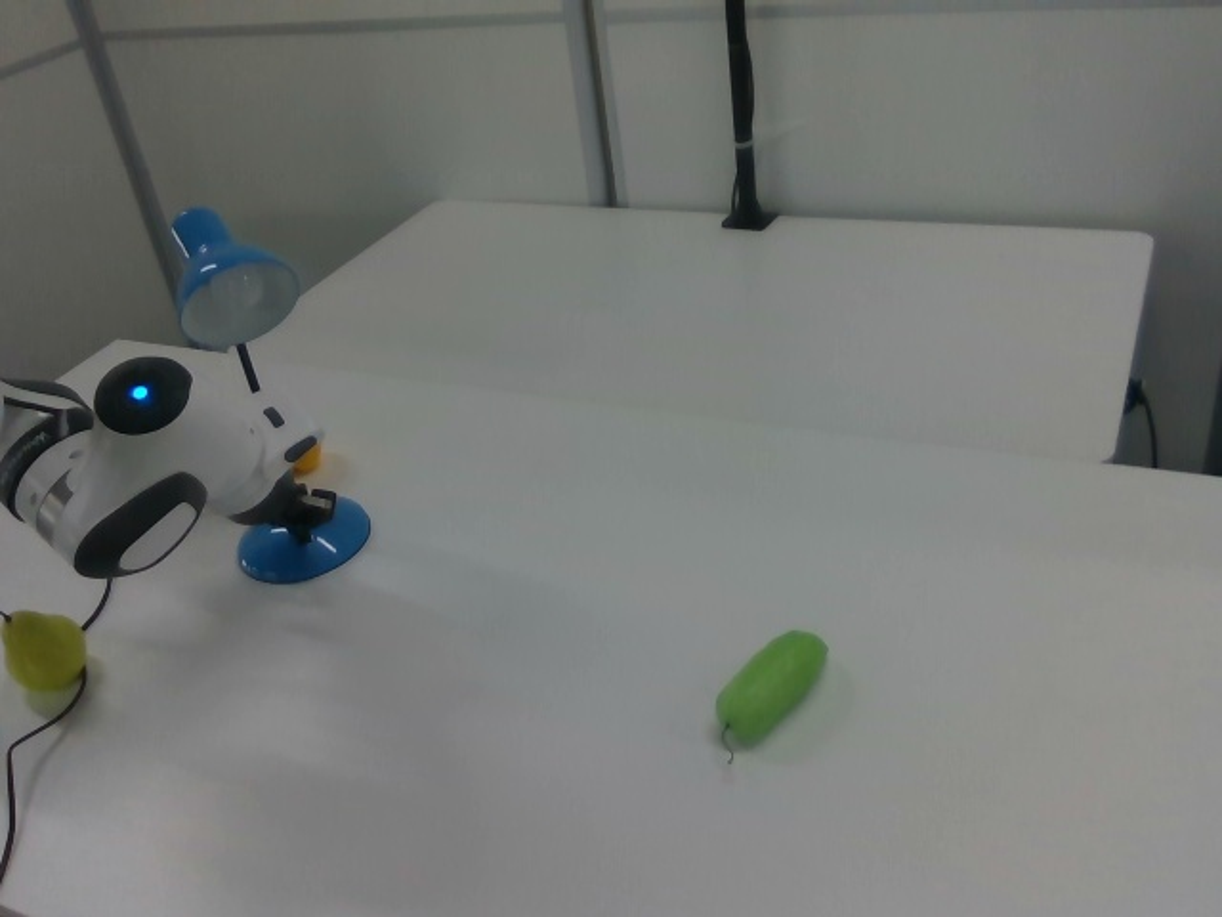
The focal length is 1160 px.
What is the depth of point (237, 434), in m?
0.947
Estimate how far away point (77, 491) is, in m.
0.885
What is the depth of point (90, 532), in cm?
88.1
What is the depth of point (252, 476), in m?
0.990
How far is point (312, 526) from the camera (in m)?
1.152
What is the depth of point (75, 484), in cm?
88.6
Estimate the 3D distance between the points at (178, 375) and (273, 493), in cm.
18.7
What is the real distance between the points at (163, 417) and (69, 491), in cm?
9.8
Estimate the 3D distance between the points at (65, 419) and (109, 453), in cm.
8.1
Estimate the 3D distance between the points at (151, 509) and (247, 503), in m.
0.121
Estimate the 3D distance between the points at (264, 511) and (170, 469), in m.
0.163
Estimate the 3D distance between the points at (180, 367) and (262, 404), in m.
0.134
